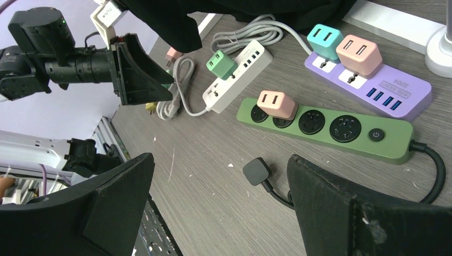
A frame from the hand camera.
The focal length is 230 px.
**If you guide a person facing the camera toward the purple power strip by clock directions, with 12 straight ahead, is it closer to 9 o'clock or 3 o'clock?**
9 o'clock

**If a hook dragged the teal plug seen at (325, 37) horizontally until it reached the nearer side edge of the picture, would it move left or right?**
right

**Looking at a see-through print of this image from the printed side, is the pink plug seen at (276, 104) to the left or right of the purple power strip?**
left

